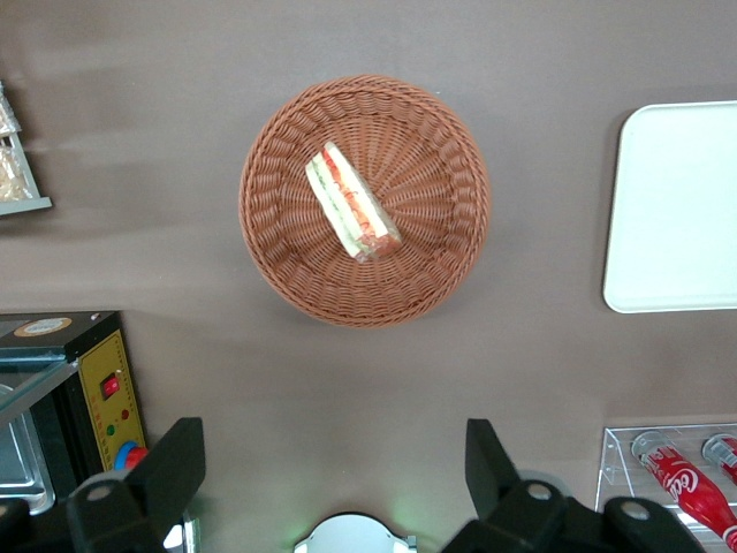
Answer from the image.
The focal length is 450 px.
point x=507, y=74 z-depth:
52.8 cm.
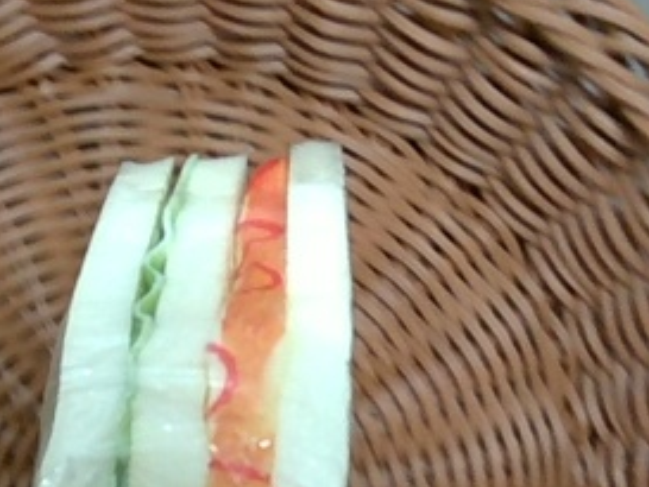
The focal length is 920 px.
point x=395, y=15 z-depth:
20.6 cm.
